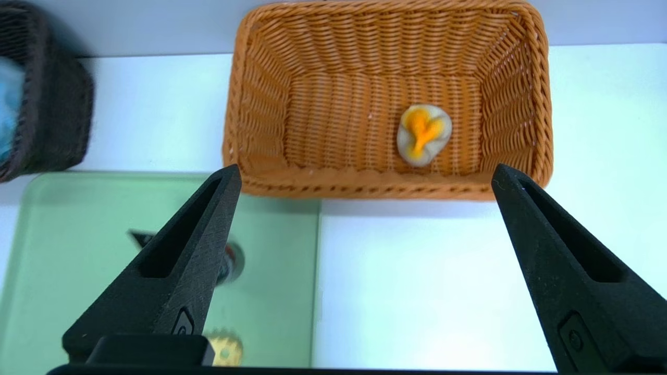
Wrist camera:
Which is further into the scene, the point at (98,89) or the egg at (422,134)? Use a full sentence. Answer: Comparing how far the point at (98,89) and the egg at (422,134) are from the camera, the farther is the point at (98,89).
At what distance from the camera does the point at (334,237) appear? Use a full sentence. Answer: From where the picture was taken, the point at (334,237) is about 38.6 cm away.
Depth to the point at (160,72), please. Use a full sentence. Answer: The depth at the point at (160,72) is 45.6 cm.
Which of the two, the point at (366,208) or the point at (180,239), is further from the camera? Use a full sentence. Answer: Looking at the point at (366,208) and the point at (180,239), the one further back is the point at (366,208).
